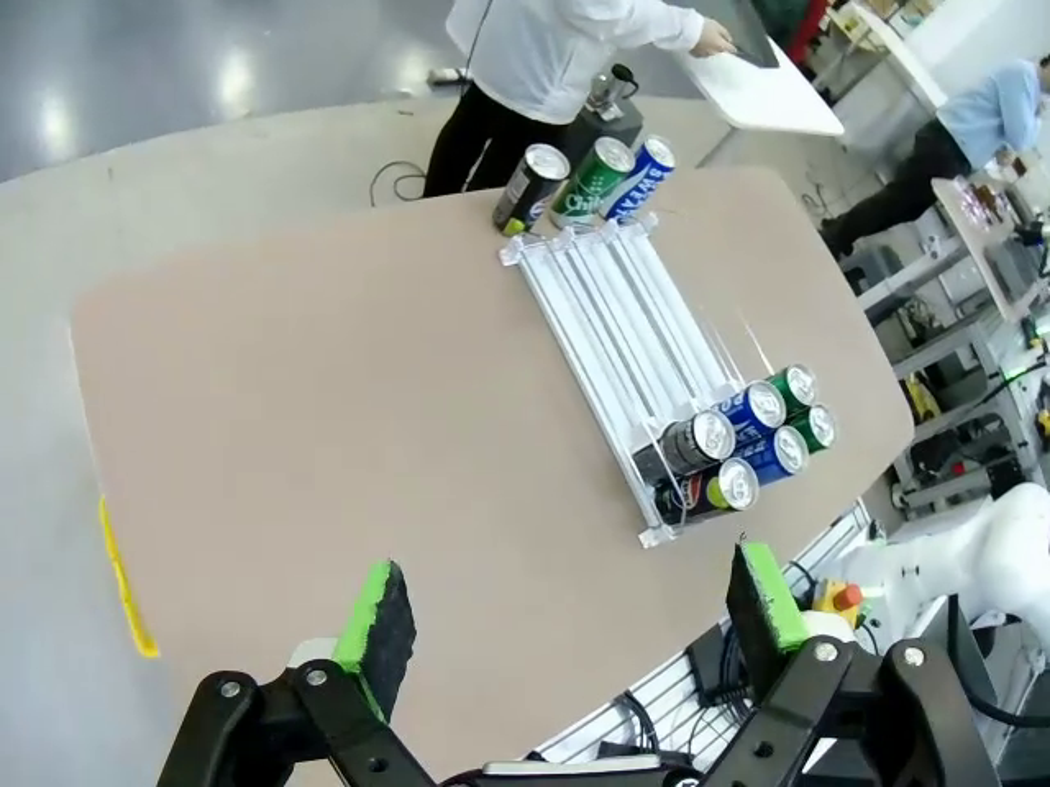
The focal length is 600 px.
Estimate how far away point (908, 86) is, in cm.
293.3
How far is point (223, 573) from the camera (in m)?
0.456
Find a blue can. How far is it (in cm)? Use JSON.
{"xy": [653, 159], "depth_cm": 68.4}
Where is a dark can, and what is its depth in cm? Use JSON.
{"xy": [694, 443], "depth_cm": 55.2}
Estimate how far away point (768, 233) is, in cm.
95.1
